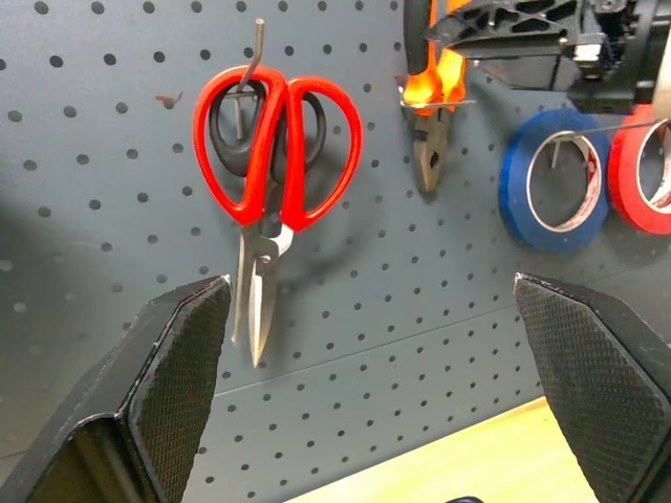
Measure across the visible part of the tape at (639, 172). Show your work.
Real span ≈ 8.2 cm
Endpoints: (639, 128), (639, 230)
Span in pixels = 230 - 128 = 102 px
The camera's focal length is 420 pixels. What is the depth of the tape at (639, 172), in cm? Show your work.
Distance = focal length * real span / span in pixels = 420 * 8.2 / 102 = 33.8 cm
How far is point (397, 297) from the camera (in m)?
0.31
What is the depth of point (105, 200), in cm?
22.8
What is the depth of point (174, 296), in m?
0.09
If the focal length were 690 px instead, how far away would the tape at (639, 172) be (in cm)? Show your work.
Distance = focal length * real span / span in pixels = 690 * 8.2 / 102 = 55.5 cm
